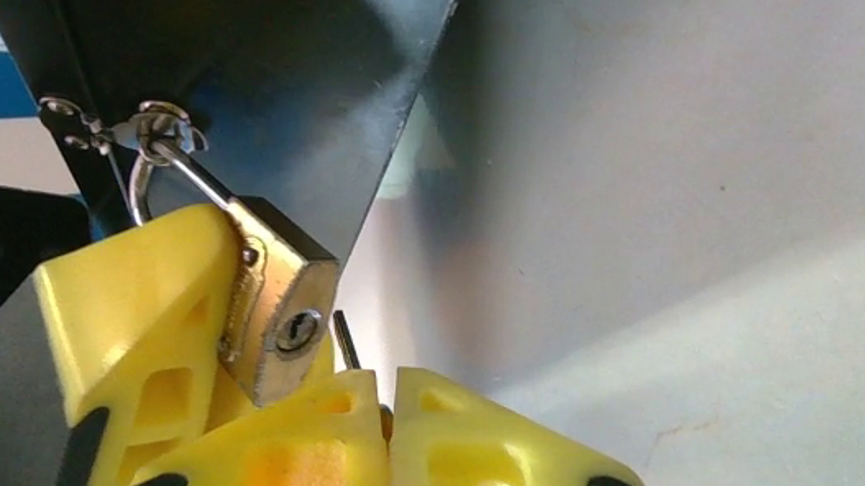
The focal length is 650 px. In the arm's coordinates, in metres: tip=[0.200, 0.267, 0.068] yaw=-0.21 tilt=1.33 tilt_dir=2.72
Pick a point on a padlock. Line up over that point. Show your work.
Padlock: at (276, 298)
Going straight down, the gripper lands at: (735, 356)
Error right in the image ≈ -0.024 m
Error up in the image ≈ 0.007 m
Image right, in the arm's axes = (cos(yaw), sin(yaw)) = (cos(-0.21), sin(-0.21)) = (0.978, -0.208)
Image up, in the arm's axes = (-sin(yaw), cos(yaw)) = (0.208, 0.978)
Move = error right × image right + error up × image up = -0.024 × (0.978, -0.208) + 0.007 × (0.208, 0.978) = (-0.022, 0.012) m
Goal = tip + move = (0.200, 0.267) + (-0.022, 0.012) = (0.178, 0.279) m
Distance to move = √((-0.022)² + 0.012²) = 0.025 m
Lined up to begin with (within 0.02 m)? 0.025 ≥ 0.02, so no
